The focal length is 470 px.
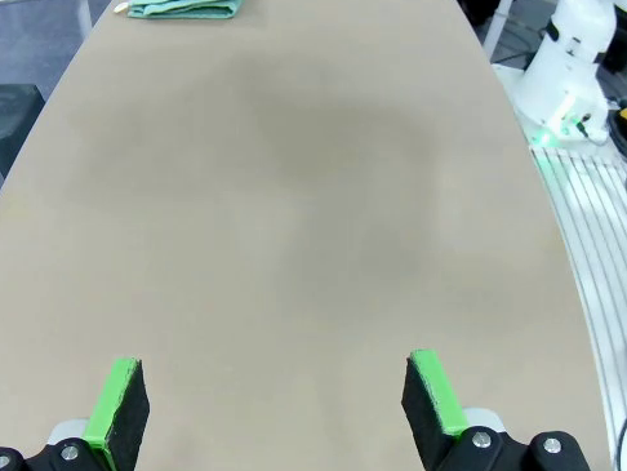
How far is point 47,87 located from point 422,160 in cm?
195.6

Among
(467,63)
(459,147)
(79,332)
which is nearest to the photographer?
(79,332)

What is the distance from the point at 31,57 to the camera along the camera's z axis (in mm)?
1939

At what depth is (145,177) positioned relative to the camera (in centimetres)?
44.0

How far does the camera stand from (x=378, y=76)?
22.96 inches

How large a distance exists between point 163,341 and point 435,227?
272mm

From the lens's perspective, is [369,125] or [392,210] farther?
[369,125]

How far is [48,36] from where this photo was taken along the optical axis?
2055mm

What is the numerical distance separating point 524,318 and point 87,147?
47.3cm

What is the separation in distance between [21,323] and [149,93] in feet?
1.013

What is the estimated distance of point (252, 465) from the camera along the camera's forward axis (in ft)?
0.986

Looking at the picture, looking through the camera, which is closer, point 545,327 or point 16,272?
point 16,272

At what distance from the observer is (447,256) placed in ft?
1.409

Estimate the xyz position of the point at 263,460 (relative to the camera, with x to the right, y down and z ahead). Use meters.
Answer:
(-0.033, 0.159, 0.304)

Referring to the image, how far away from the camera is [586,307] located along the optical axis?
58.6 centimetres

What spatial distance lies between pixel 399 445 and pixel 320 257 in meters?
0.174

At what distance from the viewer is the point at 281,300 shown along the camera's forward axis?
38.1 cm

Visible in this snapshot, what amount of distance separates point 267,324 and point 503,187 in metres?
0.307

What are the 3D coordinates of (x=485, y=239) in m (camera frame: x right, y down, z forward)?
(0.173, 0.004, 0.448)

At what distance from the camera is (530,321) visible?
39.9cm

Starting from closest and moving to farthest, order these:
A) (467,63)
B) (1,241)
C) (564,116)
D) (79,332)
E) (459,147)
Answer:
(79,332) → (1,241) → (459,147) → (467,63) → (564,116)

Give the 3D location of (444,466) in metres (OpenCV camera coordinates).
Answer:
(0.028, 0.048, 0.088)
